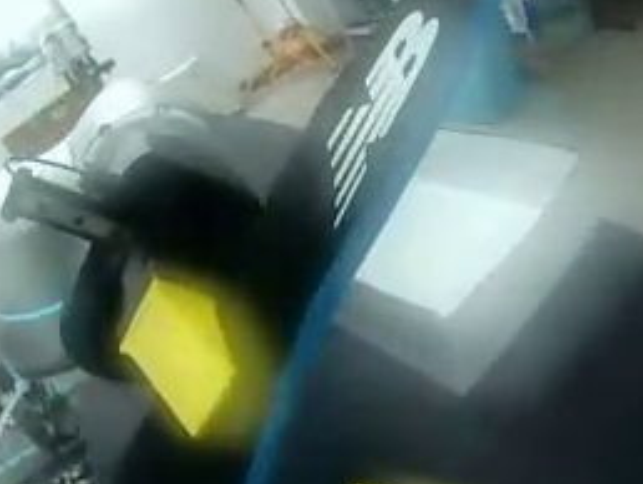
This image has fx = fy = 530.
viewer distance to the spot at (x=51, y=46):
1.32 m.
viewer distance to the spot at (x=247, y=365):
0.11 m.
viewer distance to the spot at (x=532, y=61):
2.86 m.
